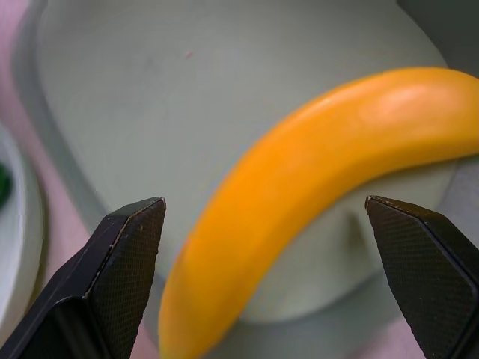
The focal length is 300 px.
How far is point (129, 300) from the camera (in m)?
0.070
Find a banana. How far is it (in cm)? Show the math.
Pixel: (314, 180)
Opposite edges: (163, 294), (467, 74)
Size in the image = sqrt((467 - 163)**2 + (294 - 74)**2) = 375 px
Physical size ~ 12.9 cm
Depth = focal length * physical size / size in the image = 300 * 12.9 / 375 = 10.3 cm
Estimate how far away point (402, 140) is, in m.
0.091
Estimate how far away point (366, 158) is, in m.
0.094
